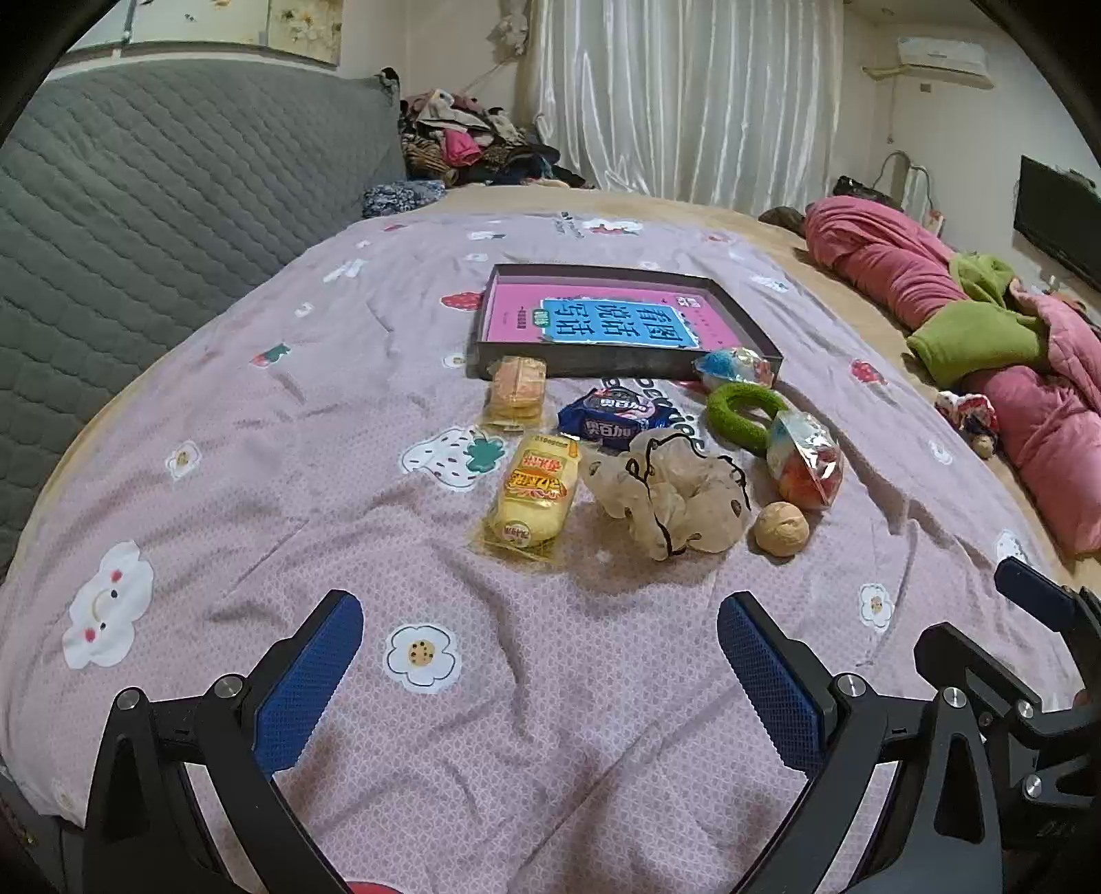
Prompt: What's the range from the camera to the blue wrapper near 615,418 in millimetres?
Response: 289mm.

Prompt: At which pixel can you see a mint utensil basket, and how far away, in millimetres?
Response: No mint utensil basket in view.

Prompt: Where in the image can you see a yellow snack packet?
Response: 533,496

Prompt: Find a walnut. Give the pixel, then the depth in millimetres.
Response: 781,527, 214mm

